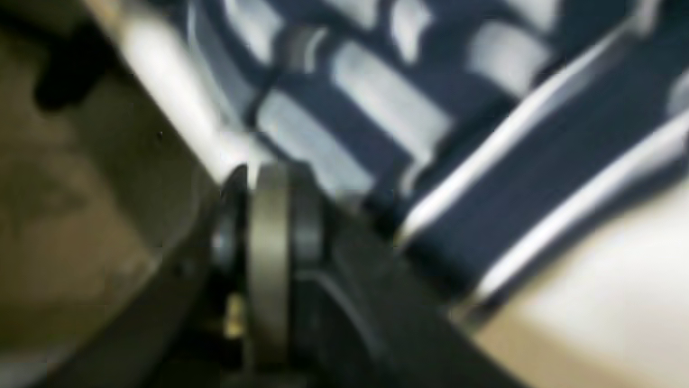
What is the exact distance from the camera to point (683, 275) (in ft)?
0.489

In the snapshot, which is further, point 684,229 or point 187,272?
point 684,229

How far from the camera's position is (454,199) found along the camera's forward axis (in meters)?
0.157

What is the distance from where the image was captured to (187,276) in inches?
3.15

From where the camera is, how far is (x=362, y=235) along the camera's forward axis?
95mm

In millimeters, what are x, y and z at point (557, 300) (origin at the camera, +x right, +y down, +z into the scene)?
(64, 33, 159)

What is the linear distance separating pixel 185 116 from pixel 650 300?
18.3 centimetres

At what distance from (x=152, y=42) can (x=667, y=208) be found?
0.686 ft

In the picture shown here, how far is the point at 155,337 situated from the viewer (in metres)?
0.064

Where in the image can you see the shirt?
[466,37]

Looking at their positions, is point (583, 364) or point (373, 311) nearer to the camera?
point (373, 311)

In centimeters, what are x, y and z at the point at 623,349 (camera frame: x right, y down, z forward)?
(8.0, 4.5, 15.1)

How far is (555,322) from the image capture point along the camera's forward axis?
0.520ft

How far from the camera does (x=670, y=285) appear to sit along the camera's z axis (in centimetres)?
15.0

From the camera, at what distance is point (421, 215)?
6.28 inches

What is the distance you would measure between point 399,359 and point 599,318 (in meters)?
0.114

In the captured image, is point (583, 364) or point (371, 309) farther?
point (583, 364)

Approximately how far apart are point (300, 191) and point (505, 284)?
0.281 feet
